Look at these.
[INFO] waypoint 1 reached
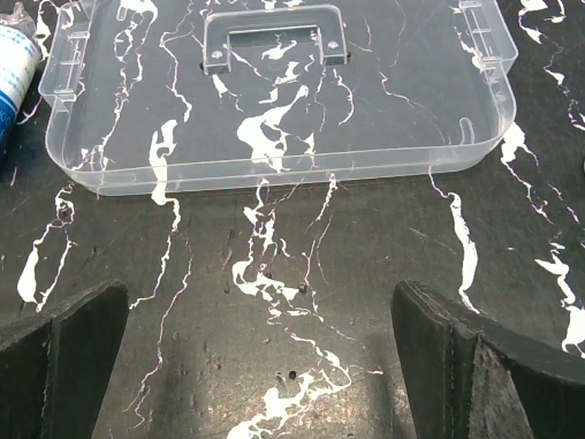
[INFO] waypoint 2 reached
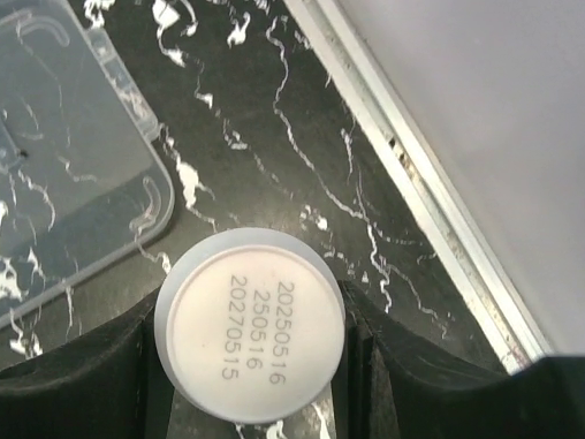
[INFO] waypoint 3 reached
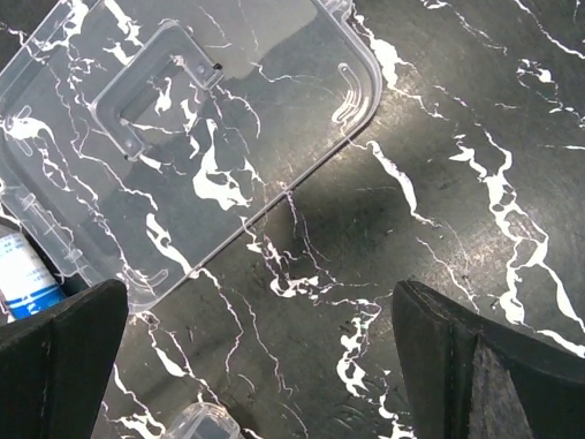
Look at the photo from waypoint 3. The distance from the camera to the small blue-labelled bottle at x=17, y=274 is 11.4 inches.
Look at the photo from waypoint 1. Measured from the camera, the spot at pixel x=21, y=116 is 9.9 inches away.
